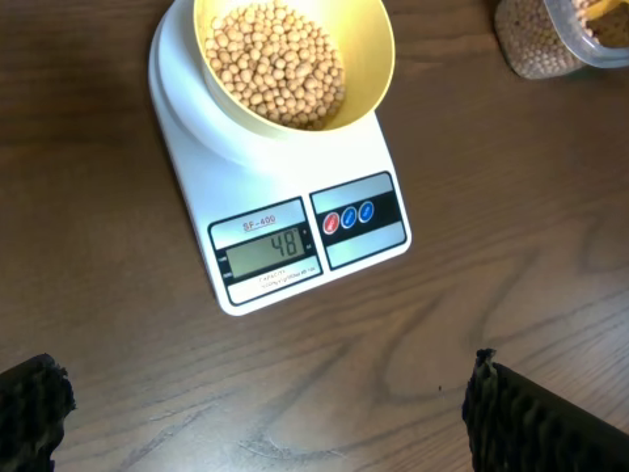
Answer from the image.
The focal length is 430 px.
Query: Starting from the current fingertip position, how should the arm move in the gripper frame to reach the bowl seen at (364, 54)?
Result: right by 0.060 meters, up by 0.058 meters and forward by 0.222 meters
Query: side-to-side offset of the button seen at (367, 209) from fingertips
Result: right by 0.069 meters
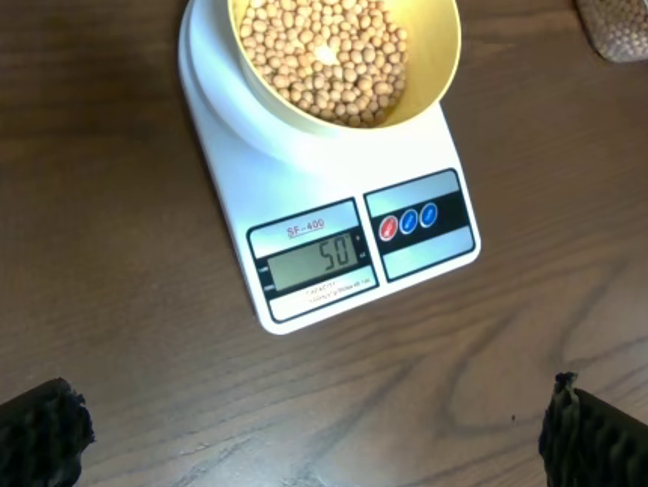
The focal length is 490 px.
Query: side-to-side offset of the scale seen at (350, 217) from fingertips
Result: right by 0.018 meters
